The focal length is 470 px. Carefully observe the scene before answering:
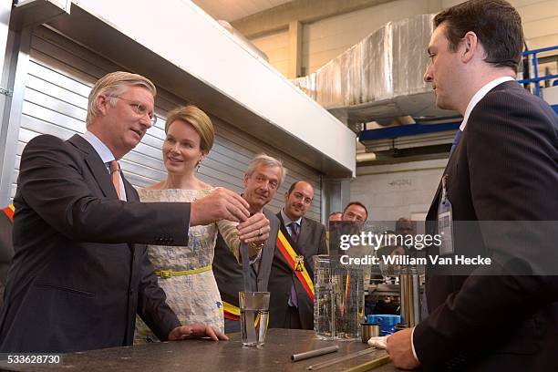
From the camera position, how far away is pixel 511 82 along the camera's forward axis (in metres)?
0.90

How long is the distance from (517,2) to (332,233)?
368cm

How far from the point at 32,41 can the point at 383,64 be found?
3.21m

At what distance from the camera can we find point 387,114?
16.1ft

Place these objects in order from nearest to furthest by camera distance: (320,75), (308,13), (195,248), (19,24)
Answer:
1. (195,248)
2. (19,24)
3. (320,75)
4. (308,13)

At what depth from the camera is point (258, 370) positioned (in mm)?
728

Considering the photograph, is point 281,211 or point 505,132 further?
point 281,211

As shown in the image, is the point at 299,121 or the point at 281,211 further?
the point at 299,121

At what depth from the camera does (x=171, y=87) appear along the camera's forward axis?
3.03m

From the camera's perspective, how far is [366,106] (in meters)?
4.74

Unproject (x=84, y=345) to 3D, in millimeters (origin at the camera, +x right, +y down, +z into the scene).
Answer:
(-446, 364, 1072)

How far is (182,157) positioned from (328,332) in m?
0.89

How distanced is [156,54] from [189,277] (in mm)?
1468

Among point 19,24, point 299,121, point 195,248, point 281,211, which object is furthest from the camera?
point 299,121

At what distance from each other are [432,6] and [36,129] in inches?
199

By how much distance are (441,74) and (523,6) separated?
5.30 metres

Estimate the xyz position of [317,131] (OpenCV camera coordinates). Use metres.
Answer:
(0.37, -0.51, 4.43)

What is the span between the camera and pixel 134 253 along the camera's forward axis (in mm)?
1229

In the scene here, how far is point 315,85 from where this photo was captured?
5039 mm

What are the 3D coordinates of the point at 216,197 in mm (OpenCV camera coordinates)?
(-149, 27, 1120)

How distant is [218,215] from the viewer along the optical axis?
1113 millimetres

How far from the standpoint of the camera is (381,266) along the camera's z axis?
2250 millimetres

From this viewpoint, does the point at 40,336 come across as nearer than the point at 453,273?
No
